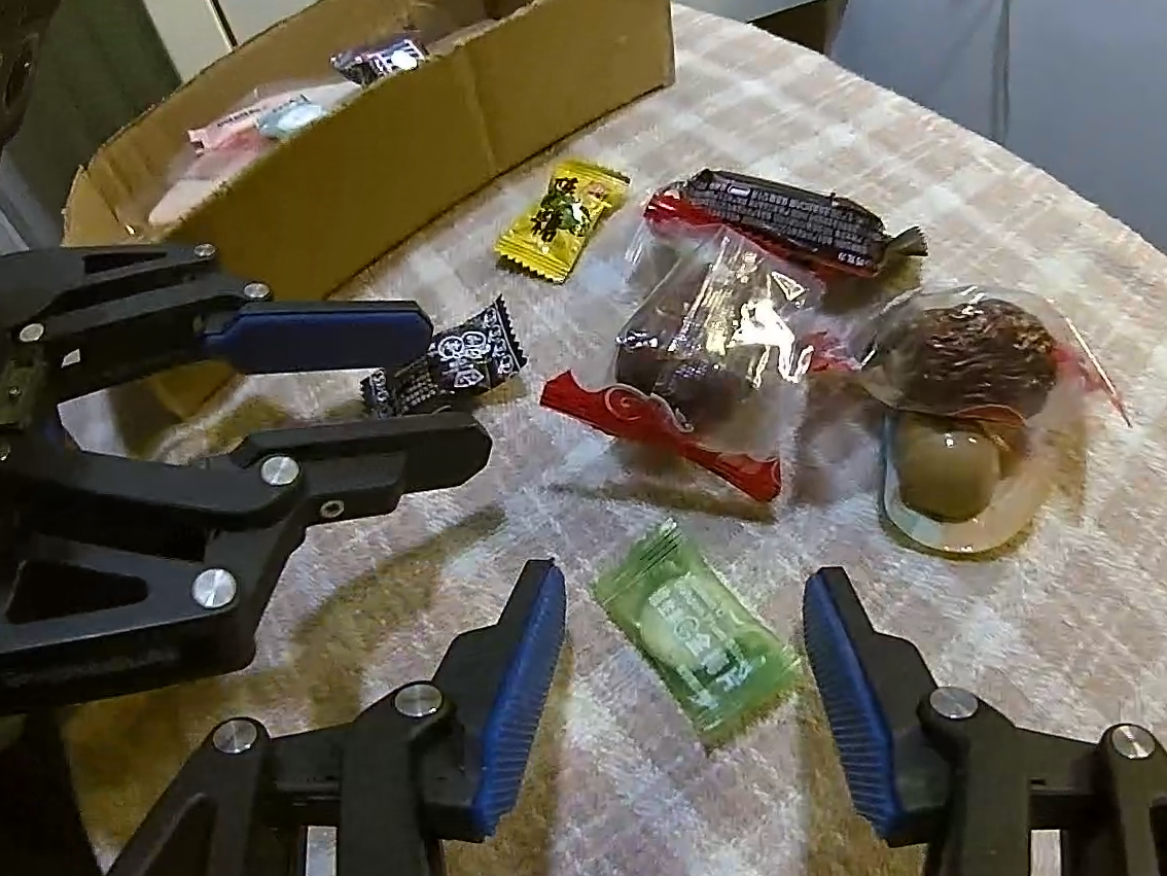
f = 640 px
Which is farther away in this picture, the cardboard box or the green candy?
The cardboard box
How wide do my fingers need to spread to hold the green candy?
2.4 centimeters
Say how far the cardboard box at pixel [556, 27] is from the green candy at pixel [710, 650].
20.6 centimeters
